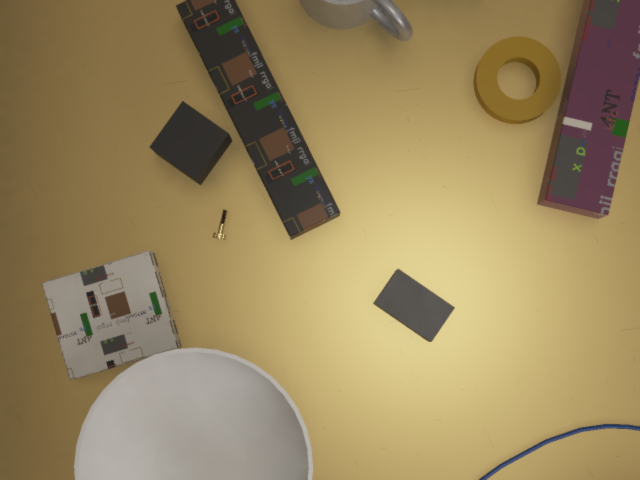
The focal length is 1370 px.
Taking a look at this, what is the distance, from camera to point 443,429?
102.8 centimetres

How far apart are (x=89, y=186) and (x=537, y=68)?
34.9 cm

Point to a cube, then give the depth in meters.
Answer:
(191, 143), 0.999 meters

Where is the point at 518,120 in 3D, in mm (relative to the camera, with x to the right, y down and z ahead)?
(148, -89, 1023)

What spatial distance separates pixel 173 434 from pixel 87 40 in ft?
1.003

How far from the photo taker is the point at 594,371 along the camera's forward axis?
40.59 inches

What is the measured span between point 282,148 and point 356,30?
0.117 metres

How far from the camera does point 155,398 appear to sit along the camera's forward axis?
39.98 inches

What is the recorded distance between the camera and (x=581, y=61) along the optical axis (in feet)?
3.304

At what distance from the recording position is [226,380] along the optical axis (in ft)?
3.313

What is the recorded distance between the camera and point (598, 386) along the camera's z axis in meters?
1.030

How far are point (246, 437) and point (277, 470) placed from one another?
0.035 meters

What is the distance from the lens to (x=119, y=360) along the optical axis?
1.002m

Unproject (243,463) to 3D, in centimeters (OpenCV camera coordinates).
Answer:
(-5.7, 16.7, 102.2)

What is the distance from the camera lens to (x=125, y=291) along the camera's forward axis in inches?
39.56
